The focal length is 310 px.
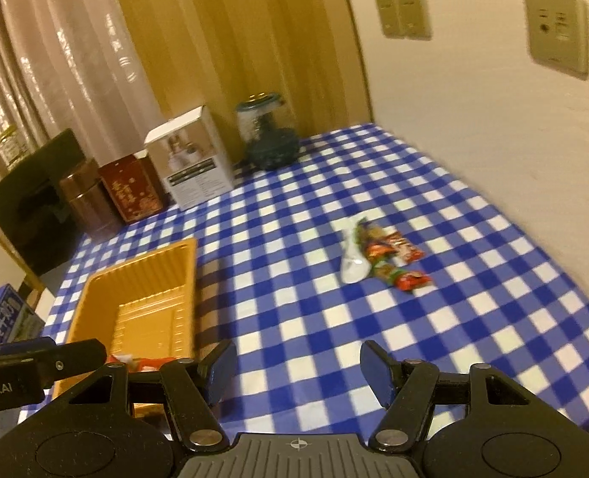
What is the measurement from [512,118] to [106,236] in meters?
0.838

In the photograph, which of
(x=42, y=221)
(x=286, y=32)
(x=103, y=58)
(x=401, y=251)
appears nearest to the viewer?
(x=401, y=251)

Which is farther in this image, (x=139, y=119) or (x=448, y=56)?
(x=139, y=119)

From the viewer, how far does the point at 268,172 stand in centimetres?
70.1

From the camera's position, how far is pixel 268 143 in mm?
664

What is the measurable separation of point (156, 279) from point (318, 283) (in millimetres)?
260

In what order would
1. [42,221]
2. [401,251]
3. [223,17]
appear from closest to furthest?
[401,251], [223,17], [42,221]

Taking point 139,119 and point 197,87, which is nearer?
point 197,87

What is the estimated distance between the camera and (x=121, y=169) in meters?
0.623

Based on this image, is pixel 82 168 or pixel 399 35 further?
pixel 82 168

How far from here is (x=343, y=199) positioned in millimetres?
543

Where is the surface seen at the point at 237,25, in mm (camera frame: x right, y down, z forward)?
(-129, -490, 595)

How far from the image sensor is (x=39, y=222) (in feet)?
2.556

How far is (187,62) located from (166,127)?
0.170 metres

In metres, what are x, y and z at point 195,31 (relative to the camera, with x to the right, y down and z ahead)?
(-0.221, -0.474, 0.580)

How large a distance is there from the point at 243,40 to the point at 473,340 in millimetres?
721

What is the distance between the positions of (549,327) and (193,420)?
0.363 meters

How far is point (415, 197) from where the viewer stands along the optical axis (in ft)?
1.621

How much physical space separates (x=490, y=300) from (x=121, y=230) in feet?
2.500

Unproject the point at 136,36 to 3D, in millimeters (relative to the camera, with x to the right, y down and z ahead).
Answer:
(-355, -471, 547)

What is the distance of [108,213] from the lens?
67.0cm

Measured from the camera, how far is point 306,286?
16.04 inches

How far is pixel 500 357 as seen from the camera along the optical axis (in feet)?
0.832
